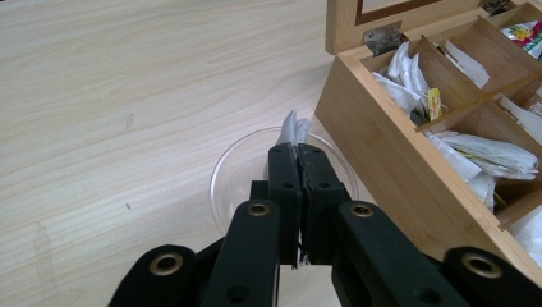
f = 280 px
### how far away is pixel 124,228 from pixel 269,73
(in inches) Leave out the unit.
7.8

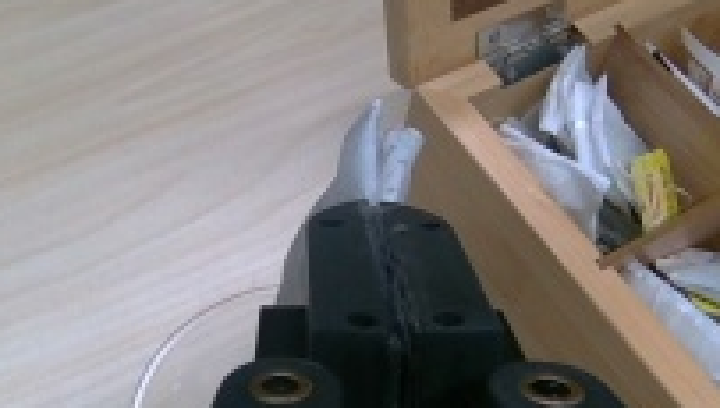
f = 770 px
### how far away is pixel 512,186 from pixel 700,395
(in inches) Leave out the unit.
3.0

